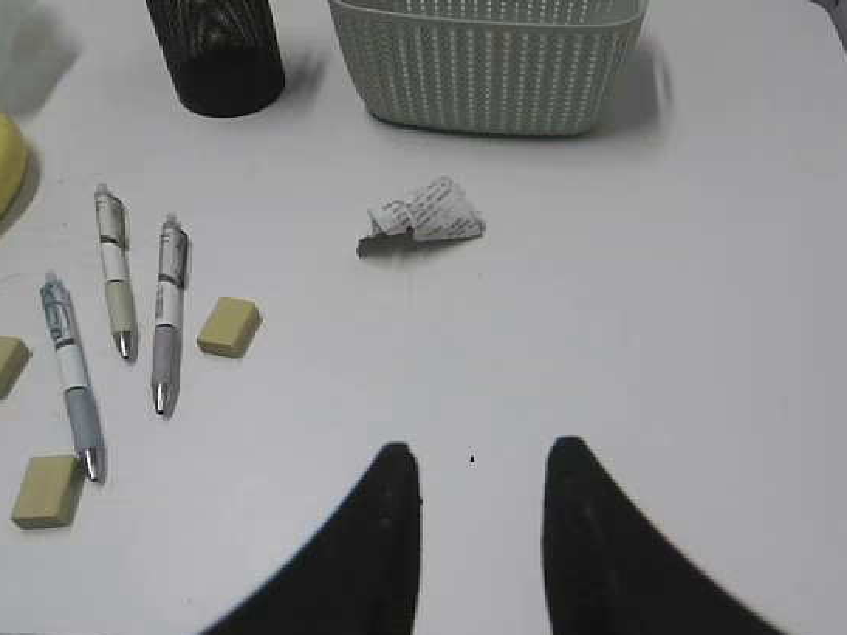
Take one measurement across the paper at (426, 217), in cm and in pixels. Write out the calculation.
Real size ≈ 3.1 cm
Opposite edges: (424, 188), (429, 240)
Apparent size = √((429 - 424)² + (240 - 188)²) = 52 px
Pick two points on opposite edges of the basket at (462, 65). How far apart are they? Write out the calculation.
Real size ≈ 17.2 cm
Opposite edges: (347, 67), (620, 67)
Apparent size = 620 - 347 = 273 px
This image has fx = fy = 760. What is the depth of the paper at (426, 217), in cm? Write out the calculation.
Depth = focal length · real size / apparent size = 760 · 3.1 / 52 = 45.3 cm
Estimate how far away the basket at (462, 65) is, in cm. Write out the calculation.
Depth = focal length · real size / apparent size = 760 · 17.2 / 273 = 47.9 cm
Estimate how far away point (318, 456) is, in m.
0.365
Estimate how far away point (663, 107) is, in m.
0.534
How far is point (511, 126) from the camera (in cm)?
50.0
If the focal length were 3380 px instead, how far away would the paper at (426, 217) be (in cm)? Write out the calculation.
Depth = focal length · real size / apparent size = 3380 · 3.1 / 52 = 201.5 cm
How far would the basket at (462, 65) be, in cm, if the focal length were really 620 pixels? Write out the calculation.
Depth = focal length · real size / apparent size = 620 · 17.2 / 273 = 39.1 cm
